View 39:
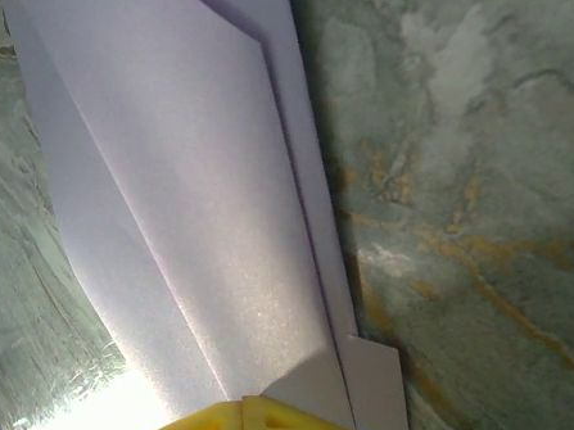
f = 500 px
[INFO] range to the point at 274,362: 0.084 metres
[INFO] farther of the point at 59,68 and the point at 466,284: The point at 59,68
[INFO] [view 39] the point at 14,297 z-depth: 0.192 metres
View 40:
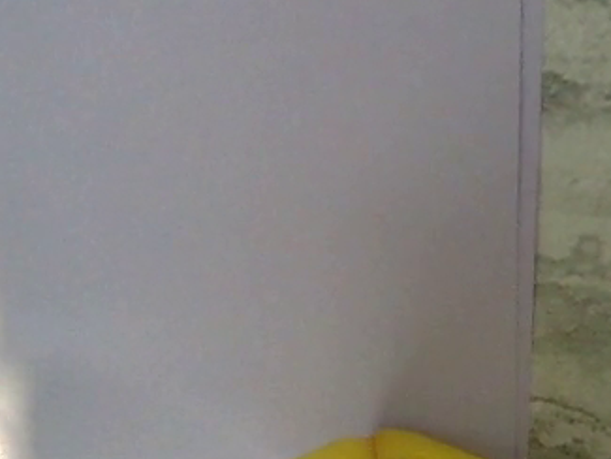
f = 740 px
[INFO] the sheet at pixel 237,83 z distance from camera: 0.092 metres
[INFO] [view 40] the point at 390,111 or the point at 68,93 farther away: The point at 68,93
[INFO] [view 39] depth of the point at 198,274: 0.093 metres
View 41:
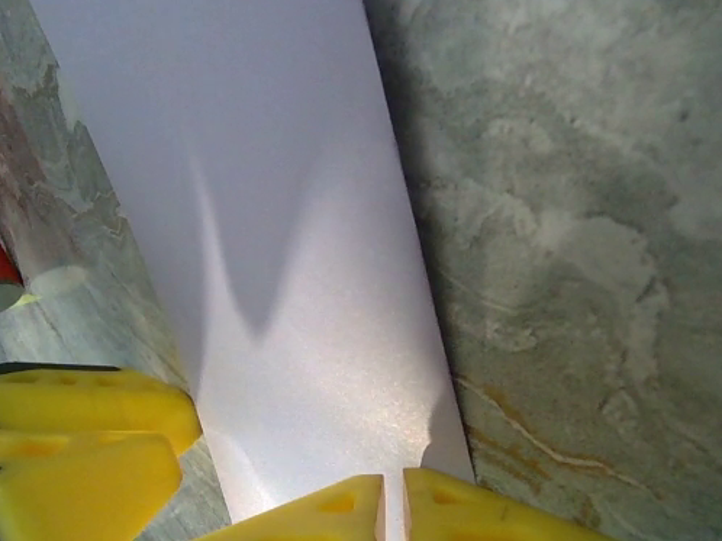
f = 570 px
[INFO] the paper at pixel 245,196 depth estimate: 0.103 metres
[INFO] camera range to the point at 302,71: 0.079 metres
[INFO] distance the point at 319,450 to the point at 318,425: 0.007 metres
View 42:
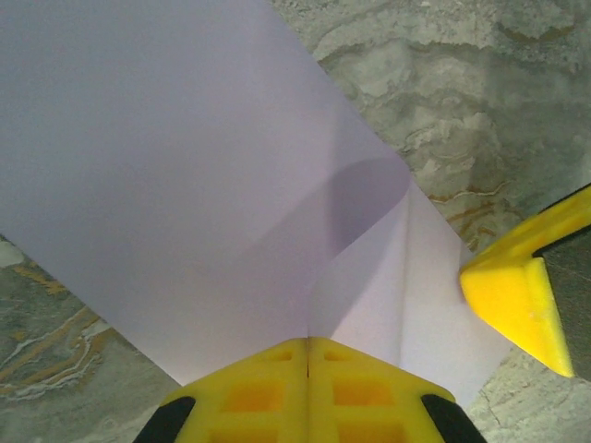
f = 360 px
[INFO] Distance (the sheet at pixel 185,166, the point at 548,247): 0.101 metres
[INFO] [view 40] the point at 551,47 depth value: 0.069 metres
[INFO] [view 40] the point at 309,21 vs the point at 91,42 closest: The point at 309,21
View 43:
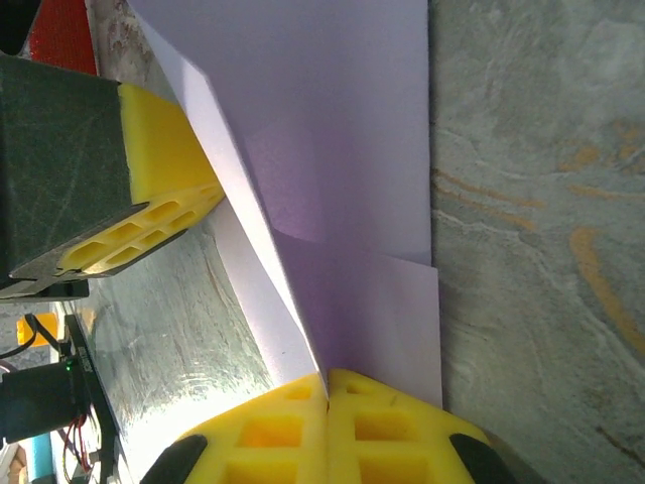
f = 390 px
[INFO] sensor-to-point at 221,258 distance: 0.151 metres
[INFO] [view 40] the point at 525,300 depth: 0.078 metres
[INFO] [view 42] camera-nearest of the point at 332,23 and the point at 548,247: The point at 548,247
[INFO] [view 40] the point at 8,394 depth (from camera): 0.142 metres
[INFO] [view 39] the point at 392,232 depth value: 0.062 metres
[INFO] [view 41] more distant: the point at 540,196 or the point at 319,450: The point at 319,450
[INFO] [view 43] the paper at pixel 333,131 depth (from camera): 0.082 metres
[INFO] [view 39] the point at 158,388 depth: 0.120 metres
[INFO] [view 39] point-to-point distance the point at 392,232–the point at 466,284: 0.010 metres
